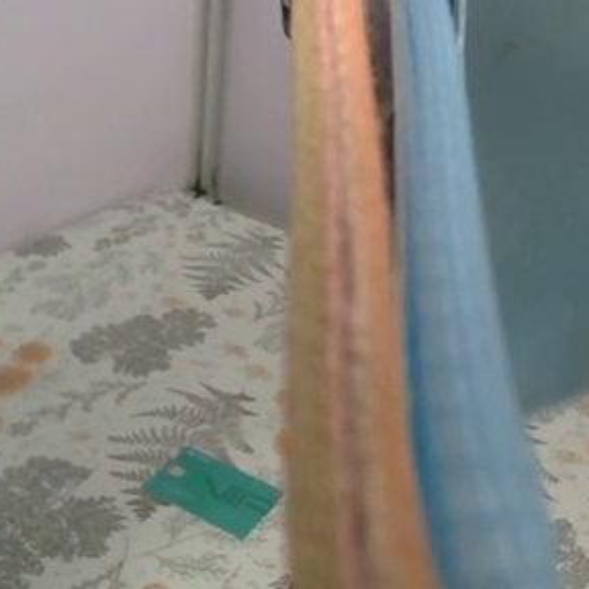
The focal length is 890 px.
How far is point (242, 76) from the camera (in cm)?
102.9
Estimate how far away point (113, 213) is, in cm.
96.6
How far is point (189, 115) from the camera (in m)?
1.050
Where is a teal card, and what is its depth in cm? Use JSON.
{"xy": [199, 481], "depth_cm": 61.9}
